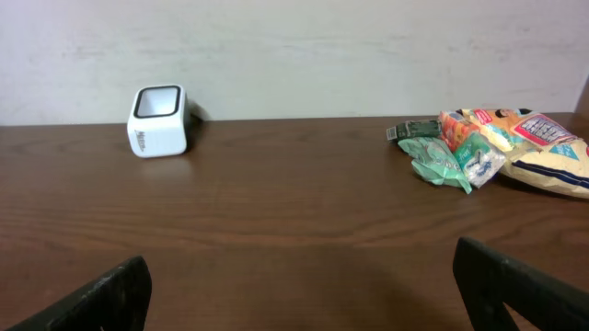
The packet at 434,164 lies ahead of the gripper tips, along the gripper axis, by 0.29 m.
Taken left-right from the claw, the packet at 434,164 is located 0.19 m right.
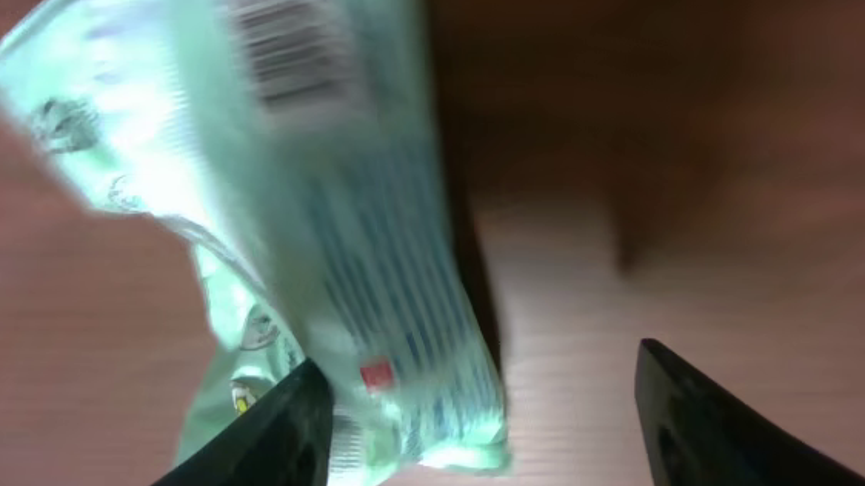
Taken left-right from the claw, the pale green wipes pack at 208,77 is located 0.05 m left.
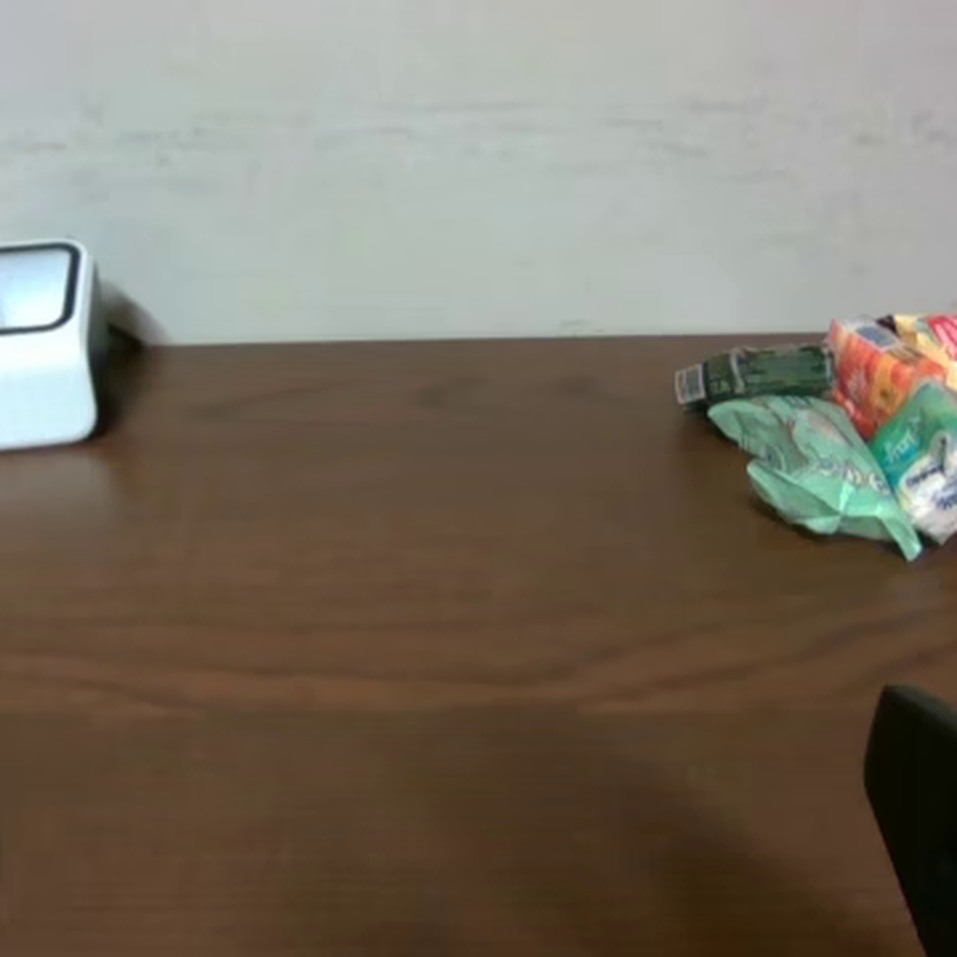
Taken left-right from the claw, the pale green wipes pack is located 0.19 m right.
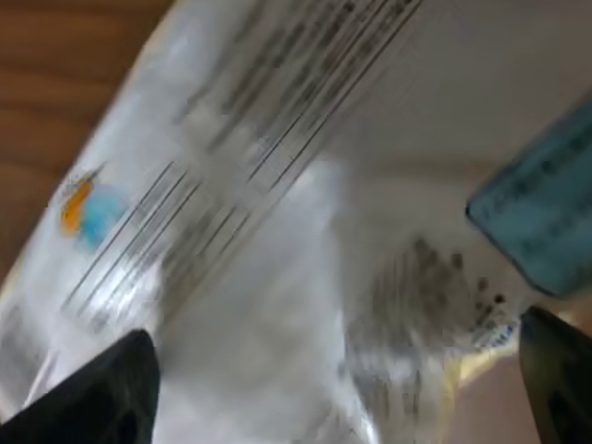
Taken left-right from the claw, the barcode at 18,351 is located 0.11 m left.
